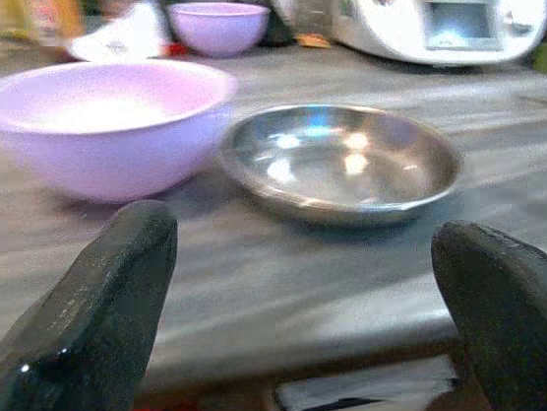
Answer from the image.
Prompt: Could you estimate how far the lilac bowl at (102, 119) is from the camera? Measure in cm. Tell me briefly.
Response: The depth is 29.8 cm.

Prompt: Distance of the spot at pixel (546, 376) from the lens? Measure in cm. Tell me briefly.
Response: 6.2 cm from the camera.

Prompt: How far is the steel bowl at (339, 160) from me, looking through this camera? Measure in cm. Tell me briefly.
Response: Approximately 30.6 cm.

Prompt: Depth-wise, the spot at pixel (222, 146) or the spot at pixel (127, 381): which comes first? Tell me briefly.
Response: The spot at pixel (127, 381) is nearer the lens.

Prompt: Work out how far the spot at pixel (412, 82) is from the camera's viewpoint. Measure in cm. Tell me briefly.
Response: Roughly 52.8 cm from the viewpoint.

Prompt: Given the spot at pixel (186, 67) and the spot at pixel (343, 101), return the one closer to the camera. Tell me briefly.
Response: It's the spot at pixel (186, 67).

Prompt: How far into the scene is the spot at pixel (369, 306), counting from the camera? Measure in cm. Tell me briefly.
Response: Roughly 19.8 cm from the viewpoint.

